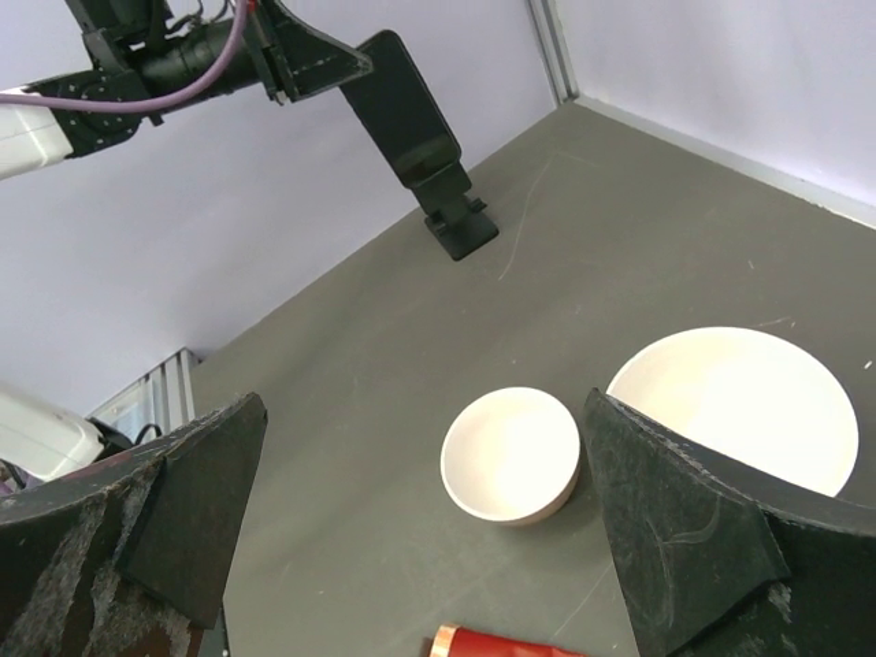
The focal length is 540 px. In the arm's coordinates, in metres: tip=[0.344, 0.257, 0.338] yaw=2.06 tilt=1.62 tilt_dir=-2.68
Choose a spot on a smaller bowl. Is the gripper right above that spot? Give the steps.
Smaller bowl: pixel (512, 448)
Where the gripper would land: (606, 655)
Error right in the picture ≈ -0.044 m
Error up in the picture ≈ 0.163 m
Picture right, in the arm's axes = (cos(yaw), sin(yaw)) = (cos(2.06), sin(2.06)) = (-0.470, 0.883)
Picture up, in the arm's axes = (-sin(yaw), cos(yaw)) = (-0.883, -0.470)
Move = error right * picture right + error up * picture up = -0.044 * (-0.470, 0.883) + 0.163 * (-0.883, -0.470) = (-0.123, -0.115) m
New position = tip + move = (0.344, 0.257) + (-0.123, -0.115) = (0.221, 0.142) m
Length of the move = sqrt((-0.123)^2 + (-0.115)^2) = 0.168 m
Lined up (within 0.02 m)? 0.168 >= 0.02, so no
